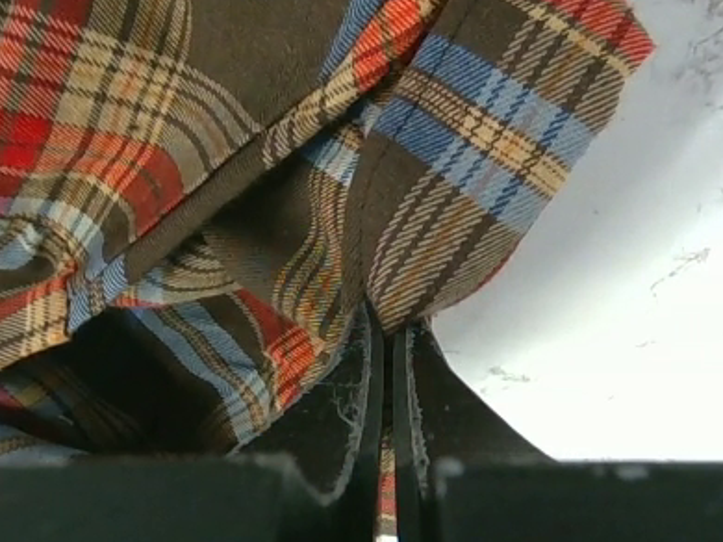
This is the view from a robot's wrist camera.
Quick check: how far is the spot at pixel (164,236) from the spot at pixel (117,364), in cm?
6.3
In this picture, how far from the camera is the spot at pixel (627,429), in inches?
9.8
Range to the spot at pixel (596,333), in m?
0.233
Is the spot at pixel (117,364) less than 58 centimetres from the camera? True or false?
True
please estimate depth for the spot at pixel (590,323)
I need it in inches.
9.1
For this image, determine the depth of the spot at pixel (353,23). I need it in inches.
6.1
